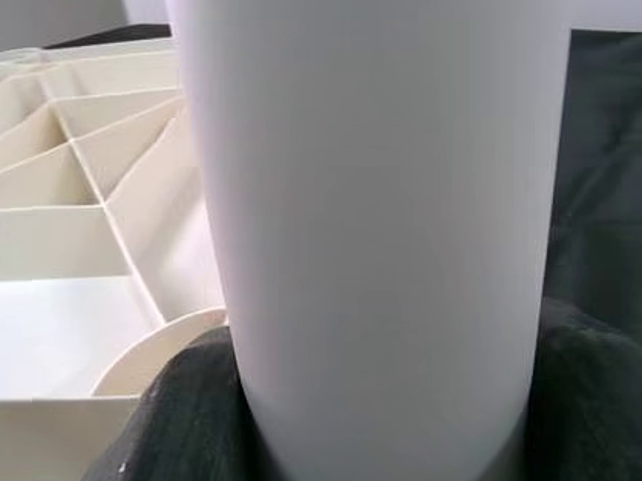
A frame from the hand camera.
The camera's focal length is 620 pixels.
Q1. I need to know: is the spot at (379, 392) over 4 in from the camera? Answer in JSON.
A1. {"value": false}

Q2. How far is the spot at (567, 327) from where the picture was taken, in inches? Answer in JSON.
A2. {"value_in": 3}

Q3. Let me know the depth of the spot at (336, 40). Use inches. Answer in JSON.
A3. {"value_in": 2}

Q4. Quick check: how far is the spot at (414, 438) from the spot at (567, 327), in inches? Answer in JSON.
A4. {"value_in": 1}

Q5. Estimate depth: the spot at (497, 455). Use inches. Answer in JSON.
A5. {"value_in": 3}

Q6. In this picture, how far from the camera is the spot at (262, 213), in inches? Answer in JSON.
A6. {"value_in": 2}

